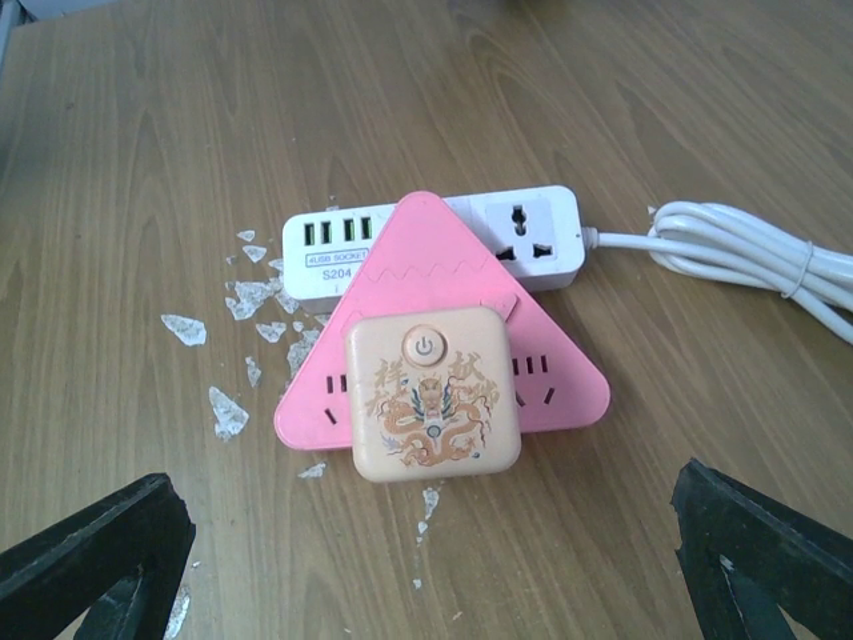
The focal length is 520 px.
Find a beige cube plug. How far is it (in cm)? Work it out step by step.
Position in the image: (433, 412)
Endpoints: (351, 403), (514, 386)
Apparent span = √((514 - 351)² + (403 - 386)²) = 164 px
Physical span ≈ 5.5 cm
Depth = focal length × physical span / apparent span = 520 × 5.5 / 164 = 17.4 cm
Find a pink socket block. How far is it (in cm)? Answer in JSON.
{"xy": [428, 263], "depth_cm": 24.1}
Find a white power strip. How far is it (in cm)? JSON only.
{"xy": [528, 227], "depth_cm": 27.4}
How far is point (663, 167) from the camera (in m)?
0.335
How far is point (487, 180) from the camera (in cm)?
34.5
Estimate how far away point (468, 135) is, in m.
0.369
